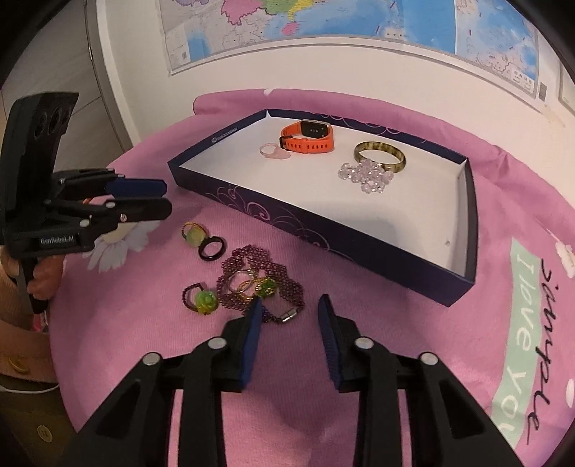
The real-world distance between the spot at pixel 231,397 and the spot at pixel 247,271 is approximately 84 millimetres.
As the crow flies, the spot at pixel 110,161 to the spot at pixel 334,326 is 1546 millimetres.
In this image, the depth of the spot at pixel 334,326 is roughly 89 millimetres.
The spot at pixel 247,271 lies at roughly 149 millimetres from the camera.
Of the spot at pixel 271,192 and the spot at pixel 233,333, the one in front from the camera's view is the spot at pixel 233,333.
